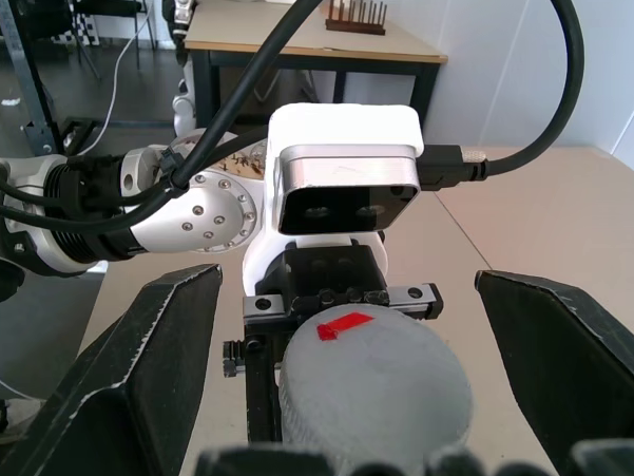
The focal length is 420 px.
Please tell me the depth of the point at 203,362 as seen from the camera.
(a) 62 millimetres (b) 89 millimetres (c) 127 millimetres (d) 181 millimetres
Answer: (b)
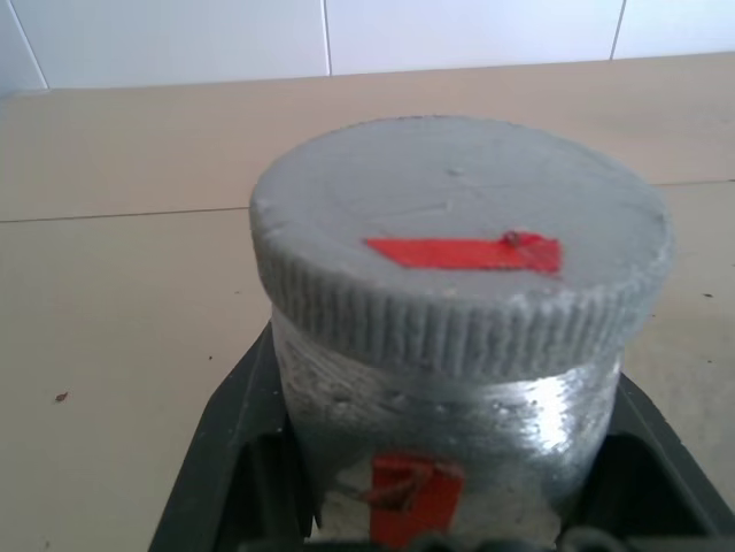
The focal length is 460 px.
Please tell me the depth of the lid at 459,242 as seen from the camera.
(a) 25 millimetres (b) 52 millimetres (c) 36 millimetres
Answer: (b)
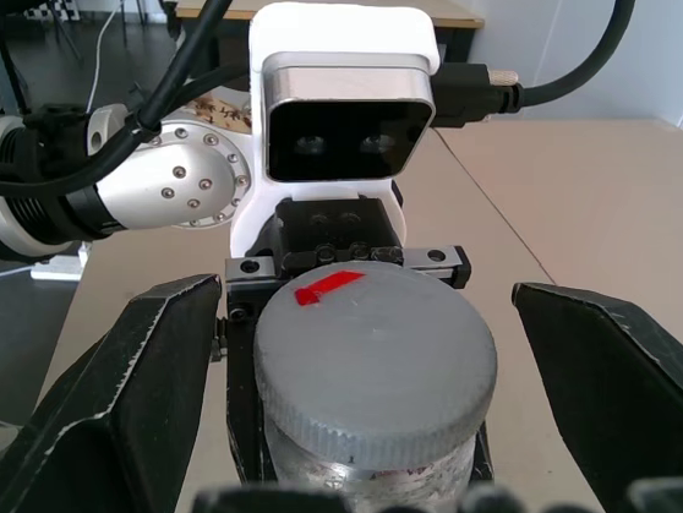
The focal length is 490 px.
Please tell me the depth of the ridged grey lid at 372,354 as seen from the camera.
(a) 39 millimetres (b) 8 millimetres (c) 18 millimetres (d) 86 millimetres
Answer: (d)
